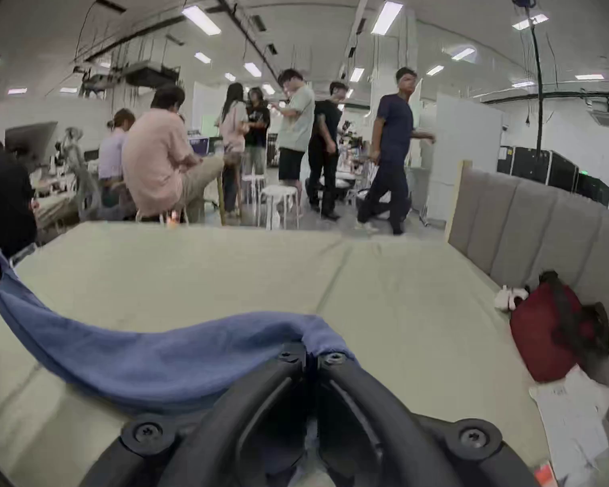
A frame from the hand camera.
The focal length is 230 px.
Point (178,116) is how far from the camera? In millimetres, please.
The depth at point (178,116) is 1148 millimetres.
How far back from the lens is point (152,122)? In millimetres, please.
The distance between the lens and point (152,122) is 1021 millimetres.
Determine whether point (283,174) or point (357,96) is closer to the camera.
Weighing point (283,174) against point (357,96) for camera distance, the nearer is point (283,174).
